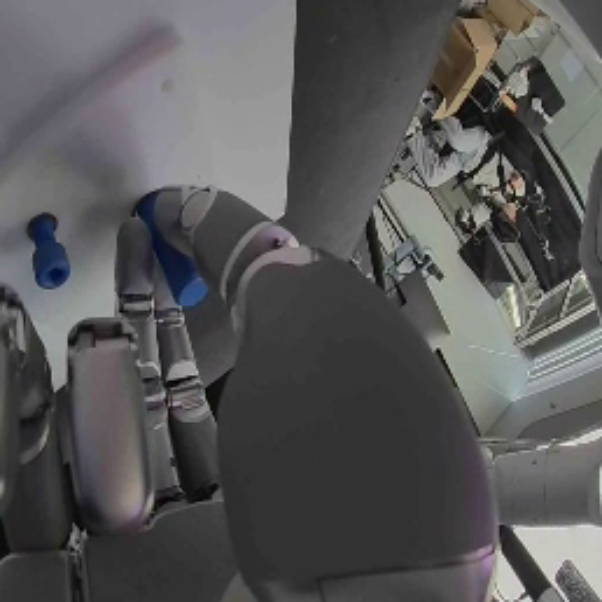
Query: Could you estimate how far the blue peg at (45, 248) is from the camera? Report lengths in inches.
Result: Roughly 3.3 in.
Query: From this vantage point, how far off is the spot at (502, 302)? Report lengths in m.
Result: Approximately 3.272 m.
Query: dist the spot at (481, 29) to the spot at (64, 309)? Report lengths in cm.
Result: Close to 232.2 cm.
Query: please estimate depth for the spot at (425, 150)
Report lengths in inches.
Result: The camera is 95.4 in from the spot at (425, 150).
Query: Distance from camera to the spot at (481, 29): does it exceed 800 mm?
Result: Yes
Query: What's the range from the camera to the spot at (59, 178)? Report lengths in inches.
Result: The camera is 3.3 in from the spot at (59, 178).
